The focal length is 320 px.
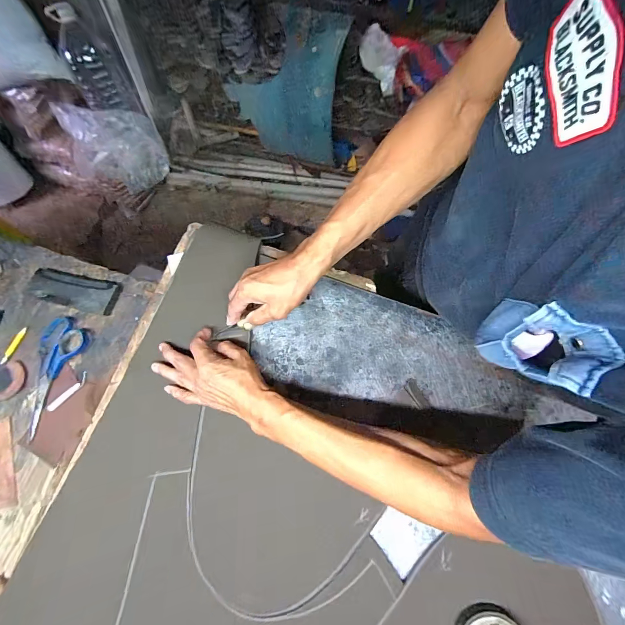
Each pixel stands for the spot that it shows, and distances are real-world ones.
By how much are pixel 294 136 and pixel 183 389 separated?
1418 mm

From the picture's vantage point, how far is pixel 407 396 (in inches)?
17.14

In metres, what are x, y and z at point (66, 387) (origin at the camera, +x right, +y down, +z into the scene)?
(-0.368, 0.112, 0.474)

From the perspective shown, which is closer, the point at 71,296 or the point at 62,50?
the point at 71,296

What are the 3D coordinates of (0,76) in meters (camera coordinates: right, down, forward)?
(-1.197, -0.907, 1.219)

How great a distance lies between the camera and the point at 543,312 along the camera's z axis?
0.725 feet

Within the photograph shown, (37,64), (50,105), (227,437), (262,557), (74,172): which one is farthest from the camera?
(74,172)

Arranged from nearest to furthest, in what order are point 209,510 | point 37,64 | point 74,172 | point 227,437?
point 209,510 → point 227,437 → point 37,64 → point 74,172

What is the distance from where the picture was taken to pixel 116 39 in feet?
4.02

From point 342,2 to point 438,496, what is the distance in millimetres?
1488

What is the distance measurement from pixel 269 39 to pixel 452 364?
4.633 feet

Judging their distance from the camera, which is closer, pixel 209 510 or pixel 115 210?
pixel 209 510

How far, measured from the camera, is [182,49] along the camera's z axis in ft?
4.36

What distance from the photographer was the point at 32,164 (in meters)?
1.55

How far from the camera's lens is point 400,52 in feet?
4.20

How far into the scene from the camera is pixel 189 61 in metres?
1.38

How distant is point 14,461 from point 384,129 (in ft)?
5.43

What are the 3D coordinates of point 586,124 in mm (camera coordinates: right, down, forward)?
(164, -113, 190)

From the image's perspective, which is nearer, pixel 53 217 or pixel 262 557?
pixel 262 557

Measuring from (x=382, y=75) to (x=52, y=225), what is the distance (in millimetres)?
1744

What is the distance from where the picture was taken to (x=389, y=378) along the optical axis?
17.53 inches

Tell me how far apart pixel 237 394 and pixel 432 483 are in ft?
0.74

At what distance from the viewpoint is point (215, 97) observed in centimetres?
151.0
